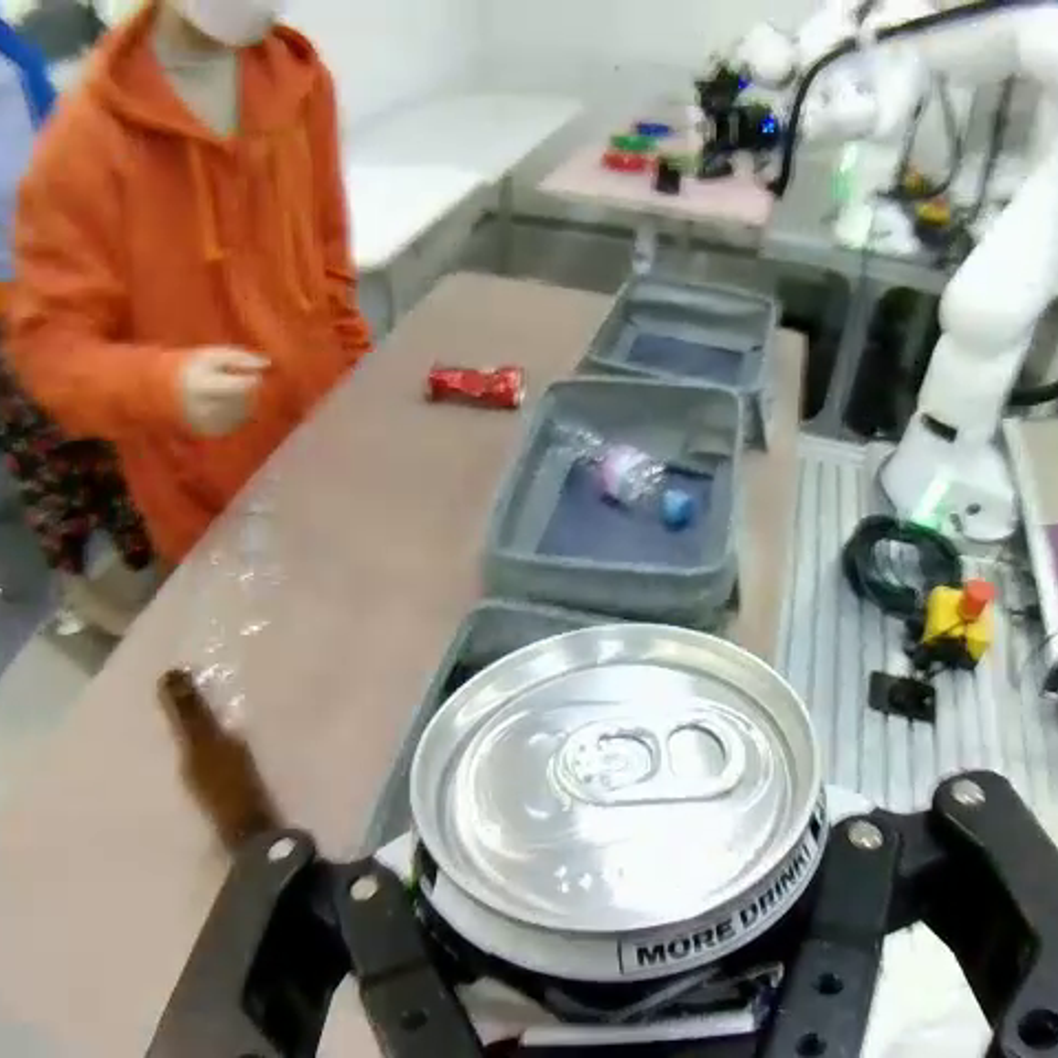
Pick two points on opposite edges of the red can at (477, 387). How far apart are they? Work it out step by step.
Physical span ≈ 12.0 cm
Edge pixels: (428, 387), (523, 387)
Apparent span = 523 - 428 = 95 px
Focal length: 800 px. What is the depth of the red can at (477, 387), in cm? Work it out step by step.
Depth = focal length × physical span / apparent span = 800 × 12.0 / 95 = 101.1 cm
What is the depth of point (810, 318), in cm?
263.6
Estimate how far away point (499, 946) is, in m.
0.091
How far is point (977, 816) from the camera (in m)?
0.098
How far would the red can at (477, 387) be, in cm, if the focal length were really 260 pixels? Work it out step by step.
Depth = focal length × physical span / apparent span = 260 × 12.0 / 95 = 32.8 cm
